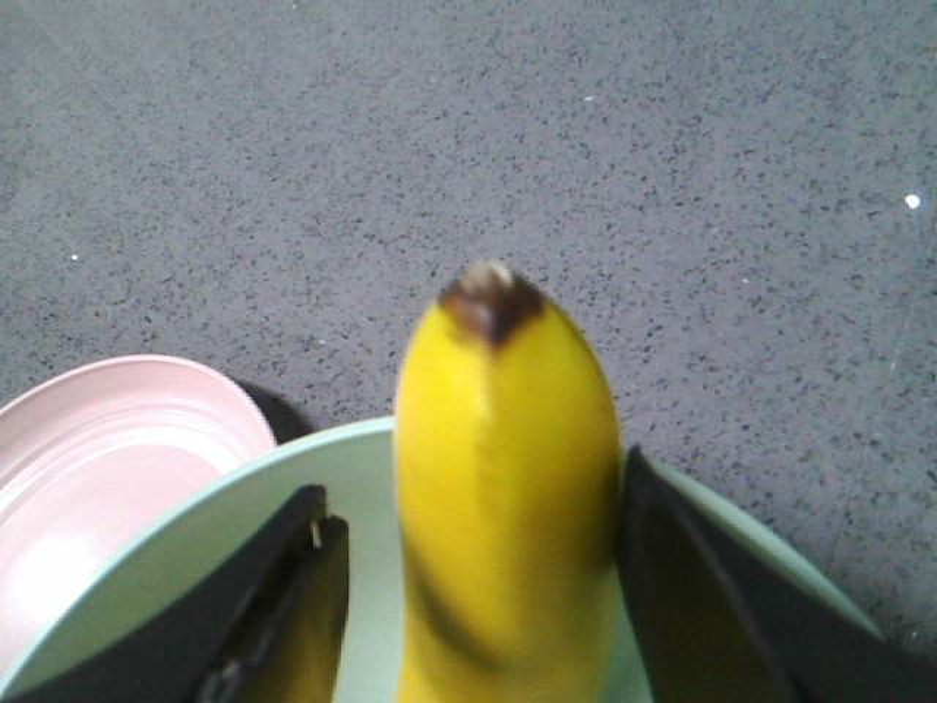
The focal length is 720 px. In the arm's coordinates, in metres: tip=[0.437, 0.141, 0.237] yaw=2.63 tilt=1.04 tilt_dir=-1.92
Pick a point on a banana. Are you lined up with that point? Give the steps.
Banana: pixel (505, 485)
Going straight down, the gripper lands at: (482, 532)
Error right in the picture ≈ 0.007 m
Error up in the picture ≈ 0.002 m
Picture right, in the arm's axes = (cos(yaw), sin(yaw)) = (cos(2.63), sin(2.63)) = (-0.872, 0.490)
Picture up, in the arm's axes = (-sin(yaw), cos(yaw)) = (-0.490, -0.872)
Move = error right × picture right + error up × picture up = 0.007 × (-0.872, 0.490) + 0.002 × (-0.490, -0.872) = (-0.007, 0.002) m
Goal = tip + move = (0.437, 0.141) + (-0.007, 0.002) = (0.430, 0.143) m
Distance to move = √((-0.007)² + 0.002²) = 0.007 m
Lined up (within 0.02 m)? 0.007 < 0.02, so yes
